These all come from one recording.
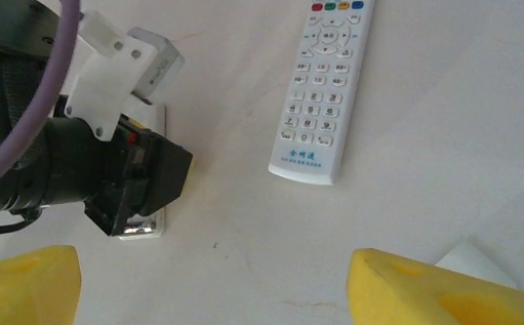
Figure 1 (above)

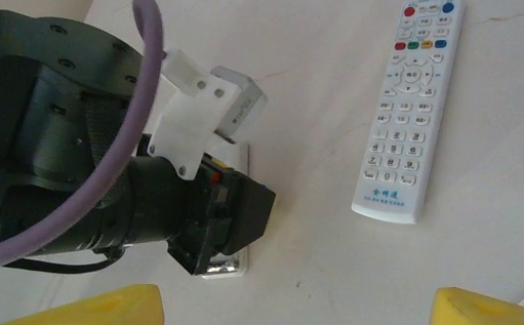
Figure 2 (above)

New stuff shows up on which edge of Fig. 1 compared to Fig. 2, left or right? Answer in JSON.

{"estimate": "right"}

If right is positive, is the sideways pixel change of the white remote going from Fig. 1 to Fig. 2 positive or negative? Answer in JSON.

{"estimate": "positive"}

